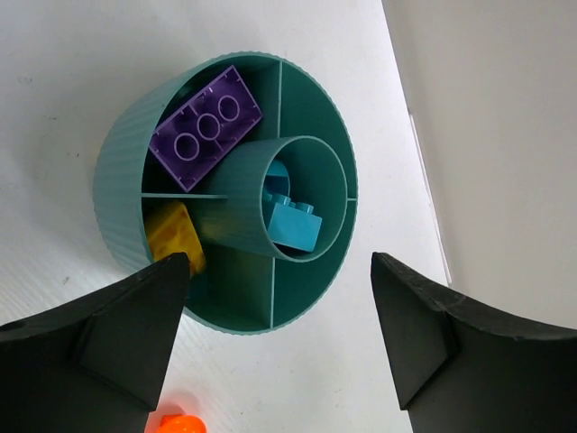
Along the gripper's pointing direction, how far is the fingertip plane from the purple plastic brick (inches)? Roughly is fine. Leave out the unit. 2
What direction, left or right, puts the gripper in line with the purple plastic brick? left
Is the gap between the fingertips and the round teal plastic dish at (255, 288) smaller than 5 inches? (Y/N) Y
